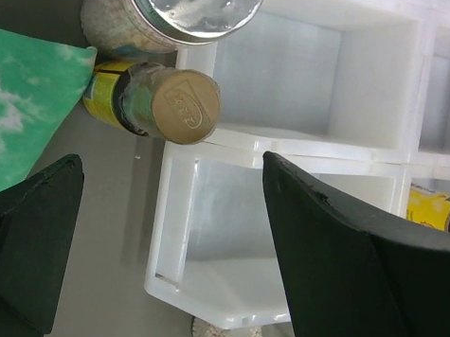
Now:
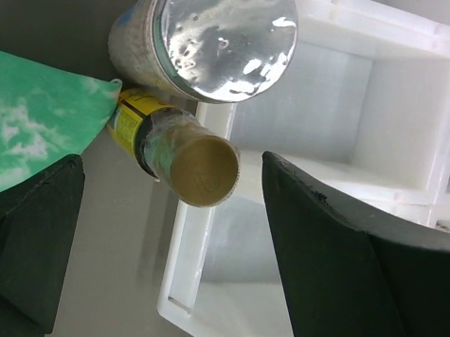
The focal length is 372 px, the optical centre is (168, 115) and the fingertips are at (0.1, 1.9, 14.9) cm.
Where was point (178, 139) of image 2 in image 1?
[158, 79]
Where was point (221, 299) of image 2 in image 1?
[208, 274]
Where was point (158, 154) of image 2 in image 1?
[138, 99]
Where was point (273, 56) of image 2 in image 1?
out of view
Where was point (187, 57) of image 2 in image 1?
out of view
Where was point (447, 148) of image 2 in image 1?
[416, 106]
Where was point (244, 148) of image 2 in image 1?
[223, 118]
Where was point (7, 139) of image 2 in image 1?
out of view
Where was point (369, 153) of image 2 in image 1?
[343, 120]
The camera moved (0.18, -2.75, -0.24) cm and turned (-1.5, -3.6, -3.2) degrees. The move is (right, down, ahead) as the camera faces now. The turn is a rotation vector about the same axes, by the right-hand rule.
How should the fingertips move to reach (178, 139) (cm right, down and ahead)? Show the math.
Same point in image 1: (158, 79)
Lens distortion: small
Without the rotation = (158, 79) rotated by (1.5, 3.6, 3.2) degrees = (184, 69)
Parallax in y = 69 - 139 = -70 px
Pixels from centre = 69 - 115 = -46 px
Depth = (focal length * move down - pixels from centre * move ahead) / parallax = (372 * (-2.75) - (-46) * (-0.24)) / (-70) = (-1023 - 11.04) / (-70) = -1034.04 / (-70) = 14.8 cm
Right of the camera = (x - centre x) * depth / focal length = (178 - 168) * 14.8 / 372 = 0.4 cm
Down from the camera = (y - centre y) * depth / focal length = (139 - 115) * 14.8 / 372 = 1.0 cm
From the fingertips = (right, down, depth) - fingertips = (0.4, 1.0, 14.8) - (0.1, 1.9, 14.9) = (0.3, -0.9, -0.1) cm
Is that point where the fingertips would close? maybe
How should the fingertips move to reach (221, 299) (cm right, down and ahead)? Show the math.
Same point in image 1: (208, 274)
Lens distortion: small
Without the rotation = (208, 274) rotated by (1.5, 3.6, 3.2) degrees = (223, 266)
Parallax in y = 266 - 299 = -33 px
Pixels from centre = 266 - 115 = 151 px
Depth = (focal length * move down - pixels from centre * move ahead) / parallax = (372 * (-2.75) - 151 * (-0.24)) / (-33) = (-1023 - (-36.24)) / (-33) = -986.76 / (-33) = 29.9 cm
Right of the camera: about 4.3 cm
Down from the camera: about 14.9 cm
From the fingertips = (right, down, depth) - fingertips = (4.3, 14.9, 29.9) - (0.1, 1.9, 14.9) = (4.2, 13.0, 15.0) cm
Is that point where the fingertips would close? no
